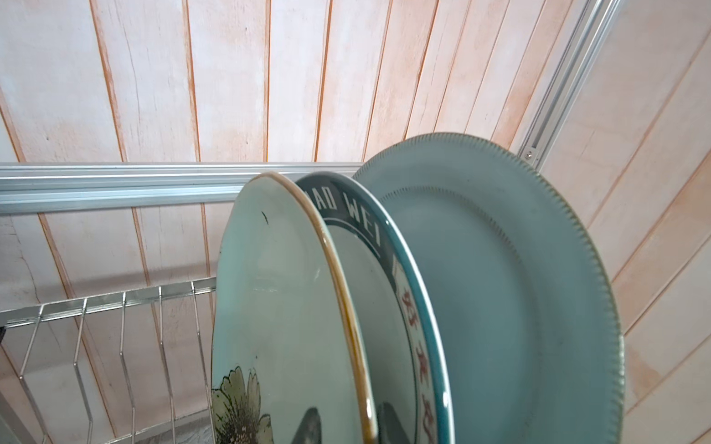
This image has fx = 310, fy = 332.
Checking: how far is the grey-teal plate at column 512, row 320 from my camera right now? A rough figure will do. 6 inches
Between the flower at column 241, row 440 and the spot at column 14, row 115, which is nearer the lens? the flower at column 241, row 440
How far do you reckon the grey-teal plate at column 512, row 320 is from the spot at column 595, row 93? A rough figure will do. 22 inches
Please verify whether the lens is less than 3.5 inches from the spot at column 576, row 262. Answer yes or no. no
Could you check which is nearer to the camera, the spot at column 330, row 41 or the spot at column 527, row 131? the spot at column 330, row 41
